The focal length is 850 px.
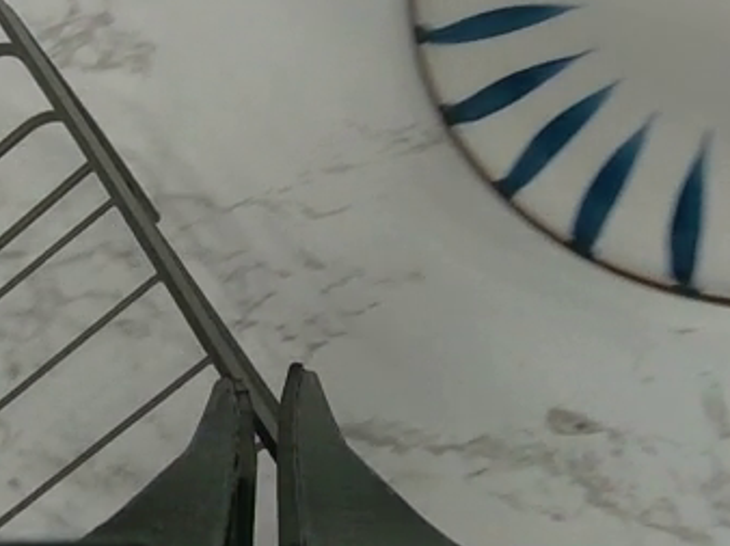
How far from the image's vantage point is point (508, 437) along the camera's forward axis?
25.3 centimetres

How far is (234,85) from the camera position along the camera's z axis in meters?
0.290

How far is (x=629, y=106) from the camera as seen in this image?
258 millimetres

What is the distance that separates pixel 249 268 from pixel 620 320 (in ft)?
0.378

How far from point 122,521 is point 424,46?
0.209 meters

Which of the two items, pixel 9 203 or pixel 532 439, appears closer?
pixel 532 439

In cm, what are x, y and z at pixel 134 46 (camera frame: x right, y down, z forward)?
(-8.3, -8.2, 30.0)

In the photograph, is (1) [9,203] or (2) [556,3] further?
(1) [9,203]

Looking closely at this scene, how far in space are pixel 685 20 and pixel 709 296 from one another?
0.085 m

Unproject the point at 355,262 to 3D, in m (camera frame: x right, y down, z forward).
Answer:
(-0.004, -0.003, 0.271)

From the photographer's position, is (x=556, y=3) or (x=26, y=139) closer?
(x=556, y=3)

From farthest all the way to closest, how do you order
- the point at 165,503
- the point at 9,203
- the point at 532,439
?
the point at 9,203 > the point at 532,439 > the point at 165,503

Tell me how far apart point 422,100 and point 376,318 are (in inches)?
2.83

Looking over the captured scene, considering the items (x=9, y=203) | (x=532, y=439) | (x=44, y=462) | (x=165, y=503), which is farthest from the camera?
(x=9, y=203)

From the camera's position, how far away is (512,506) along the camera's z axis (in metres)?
0.249

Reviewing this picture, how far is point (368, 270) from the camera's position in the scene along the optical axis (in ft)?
0.883

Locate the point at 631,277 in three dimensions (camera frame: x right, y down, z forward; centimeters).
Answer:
(7.3, 0.1, 24.1)

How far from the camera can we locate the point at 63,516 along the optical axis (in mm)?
272

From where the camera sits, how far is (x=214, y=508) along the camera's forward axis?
0.085 meters

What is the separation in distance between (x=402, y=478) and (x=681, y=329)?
91 millimetres

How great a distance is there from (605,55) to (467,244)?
0.229ft

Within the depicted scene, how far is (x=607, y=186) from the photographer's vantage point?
0.254 m

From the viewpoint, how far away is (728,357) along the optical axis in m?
0.247
